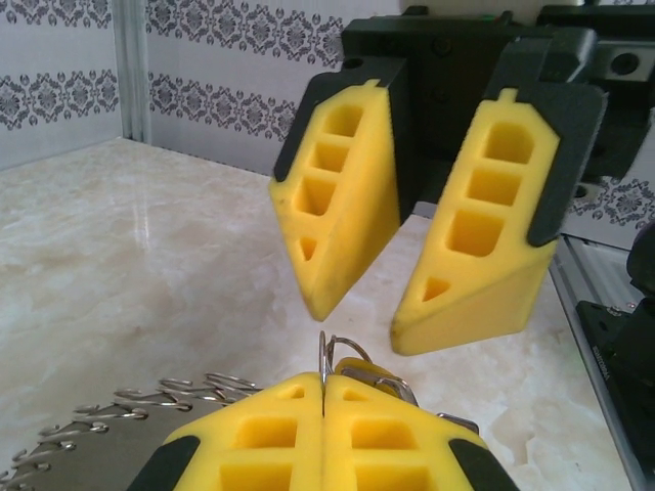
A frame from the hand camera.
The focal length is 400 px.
Compare the point at (398, 223) with the point at (270, 269): which one is closer to the camera?
The point at (398, 223)

How long would a straight line from the point at (468, 168) to the point at (270, 269) be? Round it.
34 centimetres

Who is nearer to the camera, the point at (615, 364) or the point at (629, 27)?
The point at (629, 27)

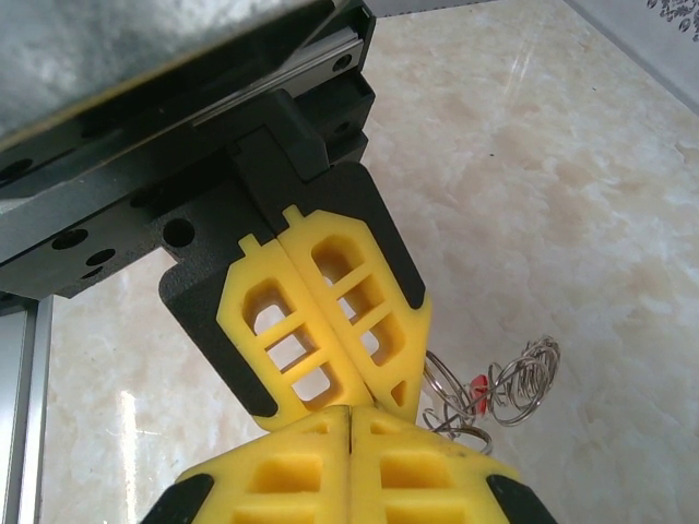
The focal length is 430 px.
Compare the point at (413, 280) with the point at (529, 484): which one is closer to the camera?
The point at (413, 280)

How long would a straight line from the point at (413, 280) to the point at (438, 369) be? Round it.
23 centimetres

Who is nearer to the camera, the point at (202, 235) or the point at (332, 492)?
The point at (332, 492)

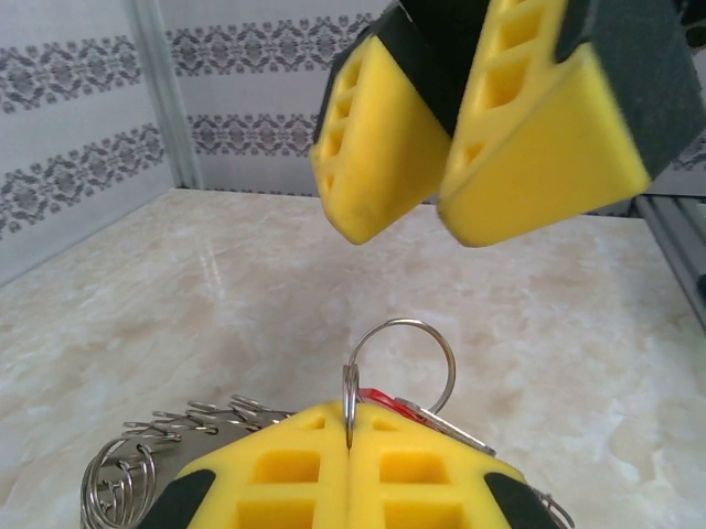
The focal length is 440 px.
Compare the point at (574, 360) with the point at (666, 501): which one is closer to the camera?
The point at (666, 501)

How long would a straight line from the point at (666, 501) to the point at (246, 282) be? Round it.
38 centimetres

Who is nearer to the camera, the point at (417, 53) or the point at (135, 358)?
The point at (417, 53)

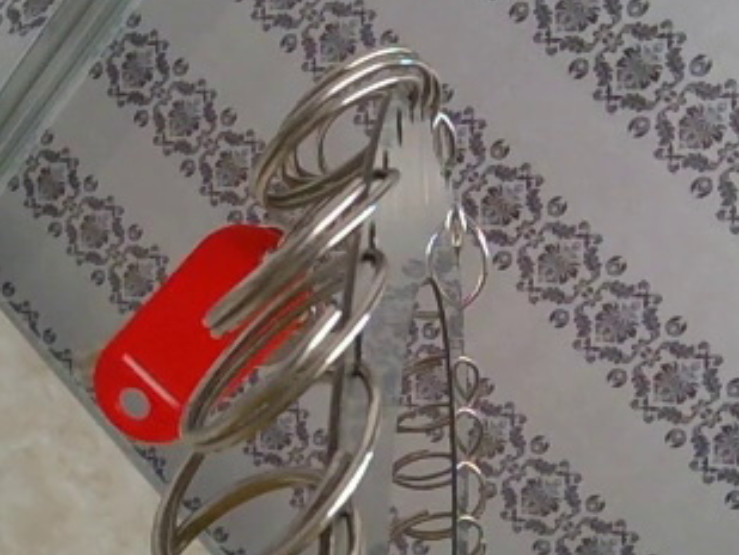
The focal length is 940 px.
Compare the point at (139, 546) with the point at (101, 324): which one is closer to the camera?
The point at (139, 546)

How long would a straight line from the point at (101, 324) to the point at (173, 204) be? Round it.
13 centimetres

Who is nearer to the camera, the point at (675, 156) or the point at (3, 111)?
The point at (675, 156)

